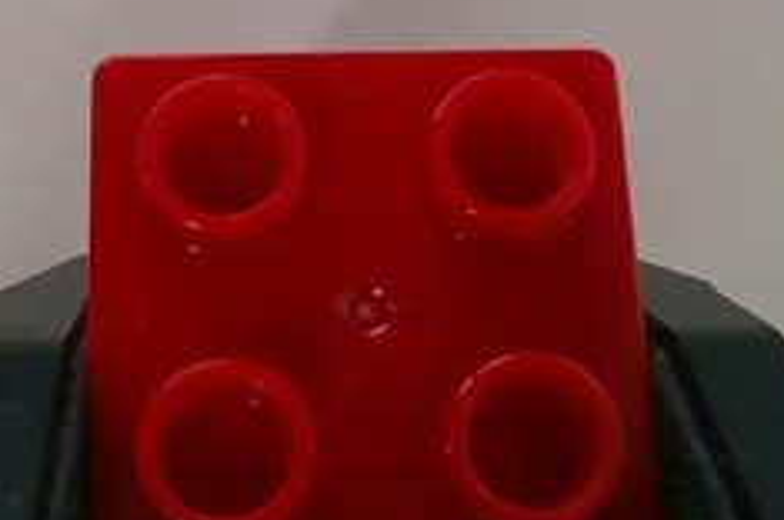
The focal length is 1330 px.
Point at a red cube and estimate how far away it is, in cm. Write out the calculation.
Position in the image: (368, 361)
Endpoints: (86, 331), (640, 319)
Size in the image = √((640 − 86)² + (331 − 319)²) = 554 px
True size ≈ 3.2 cm
Depth = focal length × true size ÷ size in the image = 1330 × 3.2 ÷ 554 = 7.7 cm
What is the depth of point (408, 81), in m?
0.08
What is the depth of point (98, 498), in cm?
7.5
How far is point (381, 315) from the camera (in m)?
0.08
